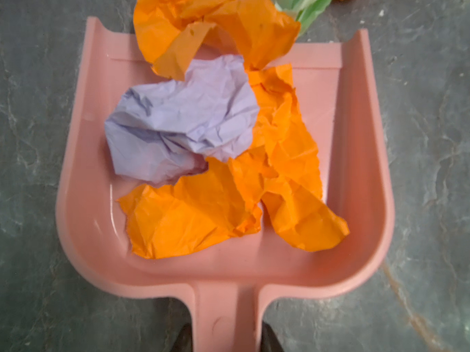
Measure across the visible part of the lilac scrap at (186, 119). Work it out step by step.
Real span ≈ 6.9 cm
Endpoints: (109, 146), (254, 96)
Span in pixels = sqrt((254 - 109)^2 + (146 - 96)^2) = 153 px
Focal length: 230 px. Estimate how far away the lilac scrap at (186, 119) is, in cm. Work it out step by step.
Distance from the camera = focal length * real span / span in pixels = 230 * 6.9 / 153 = 10.4 cm
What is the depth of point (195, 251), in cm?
10.4
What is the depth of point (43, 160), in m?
0.124
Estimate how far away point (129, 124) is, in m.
0.100
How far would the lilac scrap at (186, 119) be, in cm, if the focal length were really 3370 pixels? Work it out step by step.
Distance from the camera = focal length * real span / span in pixels = 3370 * 6.9 / 153 = 152.0 cm
